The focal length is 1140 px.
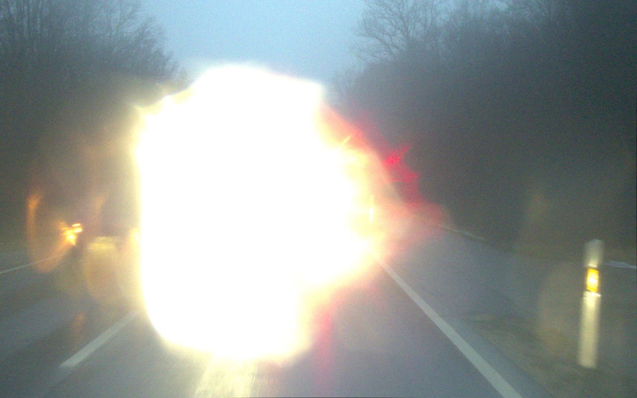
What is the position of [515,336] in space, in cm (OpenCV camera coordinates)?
(203, 144, 1161)

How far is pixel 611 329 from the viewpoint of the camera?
938 cm

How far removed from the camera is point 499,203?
53.4m

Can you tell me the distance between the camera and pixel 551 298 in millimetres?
9470

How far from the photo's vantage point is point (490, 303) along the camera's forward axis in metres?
14.7

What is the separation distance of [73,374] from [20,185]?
112ft

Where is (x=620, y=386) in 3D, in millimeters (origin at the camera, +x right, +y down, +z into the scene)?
(2464, 1542, 9201)

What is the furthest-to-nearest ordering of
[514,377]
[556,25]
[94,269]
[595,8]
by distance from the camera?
[556,25] > [595,8] > [94,269] > [514,377]

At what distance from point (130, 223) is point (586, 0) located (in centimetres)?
1513

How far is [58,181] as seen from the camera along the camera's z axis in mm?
46670

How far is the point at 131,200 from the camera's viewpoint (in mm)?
22194

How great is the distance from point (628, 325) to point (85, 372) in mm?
4468

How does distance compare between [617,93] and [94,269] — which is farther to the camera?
[617,93]

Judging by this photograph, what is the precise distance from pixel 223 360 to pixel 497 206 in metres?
44.6

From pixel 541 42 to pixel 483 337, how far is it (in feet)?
99.0

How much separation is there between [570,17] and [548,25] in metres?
0.97

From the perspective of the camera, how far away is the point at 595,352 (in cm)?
936

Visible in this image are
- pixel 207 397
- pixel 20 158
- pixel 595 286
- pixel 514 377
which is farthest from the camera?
pixel 20 158

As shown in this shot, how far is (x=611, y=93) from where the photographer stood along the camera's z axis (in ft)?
116

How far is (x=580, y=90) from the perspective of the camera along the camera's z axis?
3858cm

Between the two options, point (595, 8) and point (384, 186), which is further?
point (384, 186)

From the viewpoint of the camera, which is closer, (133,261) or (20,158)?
(133,261)

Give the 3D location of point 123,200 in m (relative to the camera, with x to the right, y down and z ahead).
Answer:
(-3.74, 0.11, 22.09)
